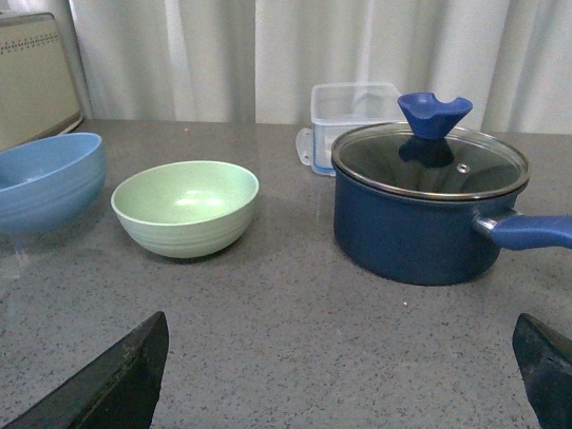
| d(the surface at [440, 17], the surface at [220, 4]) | 35.2 centimeters |
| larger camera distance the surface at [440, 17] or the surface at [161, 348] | The surface at [440, 17] |
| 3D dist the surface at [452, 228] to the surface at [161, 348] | 27.2 centimeters |
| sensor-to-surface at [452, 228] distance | 31.8 centimeters |
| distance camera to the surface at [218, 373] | 27.8 centimeters |
